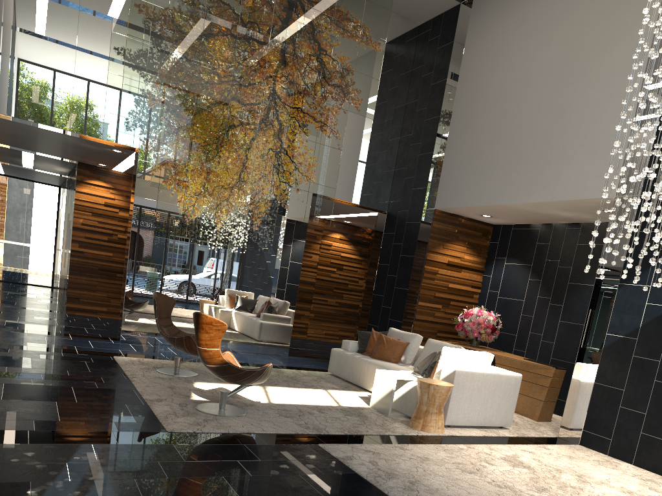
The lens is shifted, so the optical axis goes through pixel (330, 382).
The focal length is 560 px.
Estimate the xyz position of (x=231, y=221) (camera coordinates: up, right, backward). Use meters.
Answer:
(2.28, -1.42, -7.91)

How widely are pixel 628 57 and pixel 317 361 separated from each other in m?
5.97

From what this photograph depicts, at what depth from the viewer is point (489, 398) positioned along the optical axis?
6.33 meters

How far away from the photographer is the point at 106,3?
24.3 feet

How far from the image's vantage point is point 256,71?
300 inches

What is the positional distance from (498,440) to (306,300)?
776 cm

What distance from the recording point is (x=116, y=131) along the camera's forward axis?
7.79 metres

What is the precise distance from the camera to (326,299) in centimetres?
1320

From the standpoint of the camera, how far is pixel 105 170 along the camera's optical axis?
34.2 ft

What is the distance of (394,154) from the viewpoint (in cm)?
991

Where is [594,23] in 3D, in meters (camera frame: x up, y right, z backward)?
(4.22, 3.10, -6.56)

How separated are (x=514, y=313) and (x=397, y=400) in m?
3.63

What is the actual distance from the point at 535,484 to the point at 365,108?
644 cm

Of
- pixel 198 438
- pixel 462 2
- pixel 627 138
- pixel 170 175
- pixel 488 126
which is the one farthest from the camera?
pixel 462 2

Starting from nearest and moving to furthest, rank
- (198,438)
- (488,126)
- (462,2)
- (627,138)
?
(198,438)
(627,138)
(488,126)
(462,2)

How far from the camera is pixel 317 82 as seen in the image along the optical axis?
804 cm

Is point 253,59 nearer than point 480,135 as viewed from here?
Yes

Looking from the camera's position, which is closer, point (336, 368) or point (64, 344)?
point (64, 344)

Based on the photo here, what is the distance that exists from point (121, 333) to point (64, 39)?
3.94 metres

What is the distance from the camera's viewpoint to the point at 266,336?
9.54 meters

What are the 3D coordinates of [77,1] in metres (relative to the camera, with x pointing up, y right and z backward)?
(4.95, -3.29, -7.25)

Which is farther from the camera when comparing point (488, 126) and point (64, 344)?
point (488, 126)

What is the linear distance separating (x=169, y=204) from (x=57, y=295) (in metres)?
6.47
